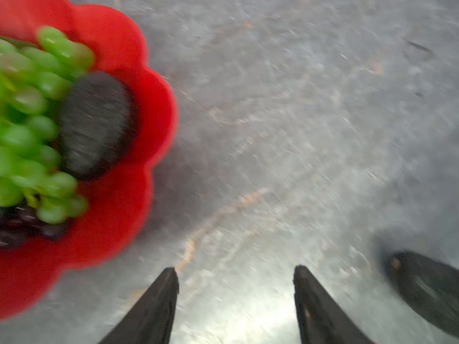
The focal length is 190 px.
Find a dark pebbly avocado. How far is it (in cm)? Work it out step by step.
Pixel: (96, 118)
Endpoints: (68, 173), (121, 82)
Span in pixels = √((121 - 68)² + (173 - 82)²) = 105 px
Real span ≈ 8.2 cm
Depth = focal length · real span / span in pixels = 190 · 8.2 / 105 = 14.8 cm
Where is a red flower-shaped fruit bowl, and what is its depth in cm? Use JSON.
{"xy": [1, 280], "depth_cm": 14.4}
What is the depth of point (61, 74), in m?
0.154
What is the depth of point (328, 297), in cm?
7.2
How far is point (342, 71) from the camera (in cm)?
25.2
